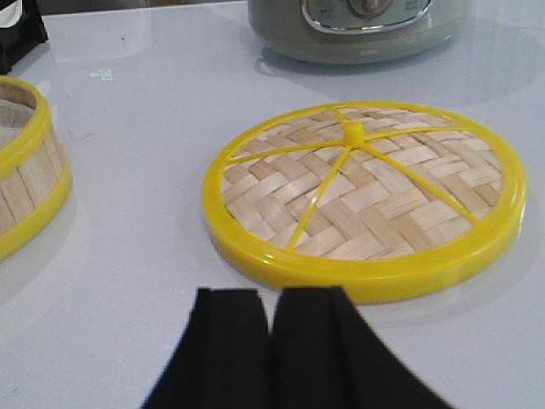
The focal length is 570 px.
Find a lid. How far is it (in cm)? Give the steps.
Pixel: (377, 200)
Edge pixels: (203, 201), (524, 201)
Span in the image = 524 - 203 = 321 px
True span: about 20.8 cm
Depth = focal length * true span / span in the image = 570 * 20.8 / 321 = 36.9 cm
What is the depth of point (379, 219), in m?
0.344
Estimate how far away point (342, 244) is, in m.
0.335
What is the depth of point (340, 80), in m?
0.582
